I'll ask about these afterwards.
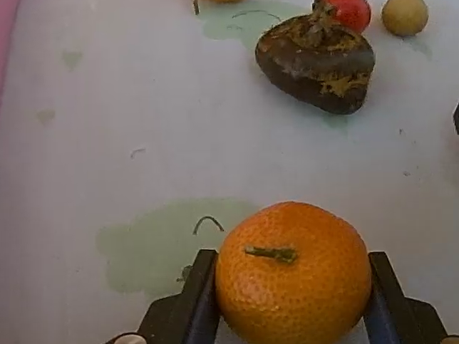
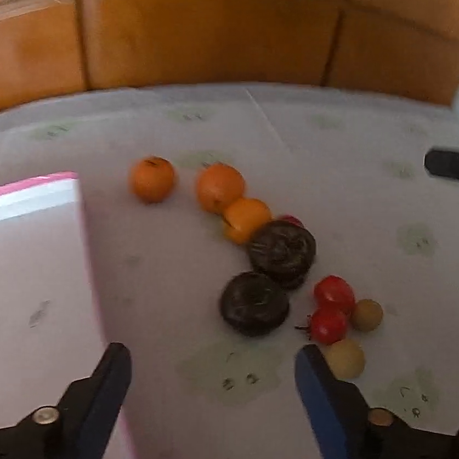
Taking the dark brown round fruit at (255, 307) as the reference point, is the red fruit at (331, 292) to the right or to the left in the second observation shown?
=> right
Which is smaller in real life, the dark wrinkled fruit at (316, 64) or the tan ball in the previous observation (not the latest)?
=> tan ball
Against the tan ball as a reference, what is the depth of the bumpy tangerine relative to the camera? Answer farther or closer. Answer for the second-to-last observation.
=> closer
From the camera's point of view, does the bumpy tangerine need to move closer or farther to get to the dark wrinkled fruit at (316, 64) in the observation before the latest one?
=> farther
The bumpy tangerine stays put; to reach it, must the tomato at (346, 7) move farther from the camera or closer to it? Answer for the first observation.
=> closer
